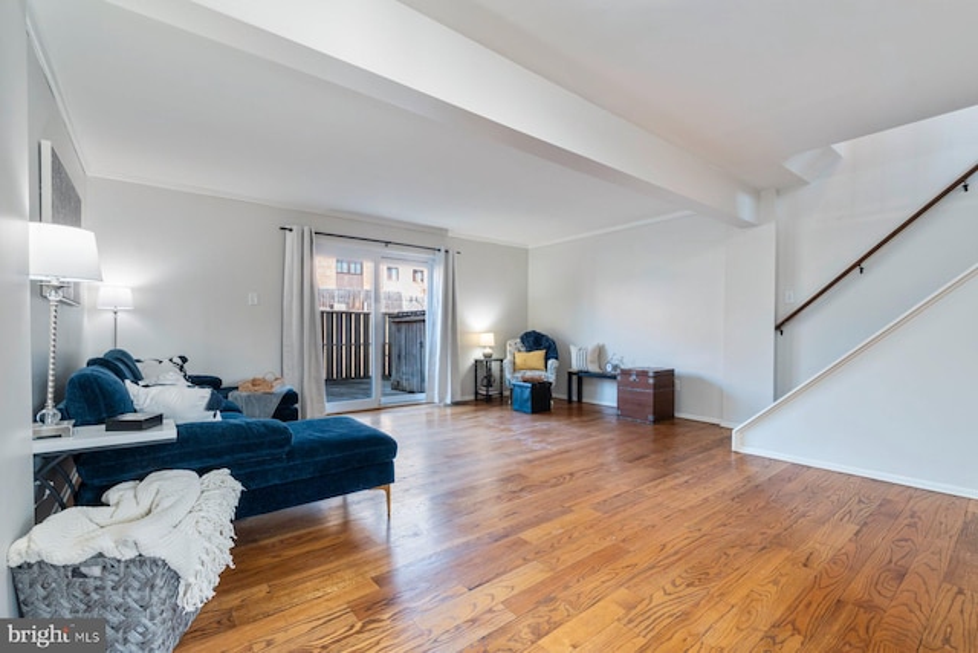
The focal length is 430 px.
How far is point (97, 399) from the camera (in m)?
1.926
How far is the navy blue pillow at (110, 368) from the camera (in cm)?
276.3
